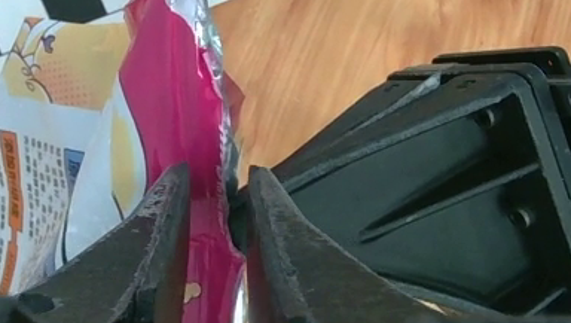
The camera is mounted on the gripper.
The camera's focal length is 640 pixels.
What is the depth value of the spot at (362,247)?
Estimated at 16.9 cm.

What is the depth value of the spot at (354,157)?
Estimated at 16.3 cm.

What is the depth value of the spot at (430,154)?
Estimated at 17.4 cm.

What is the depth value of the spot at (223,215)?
Estimated at 14.3 cm.

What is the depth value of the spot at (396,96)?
Estimated at 18.9 cm.

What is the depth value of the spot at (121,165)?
Estimated at 15.3 cm.

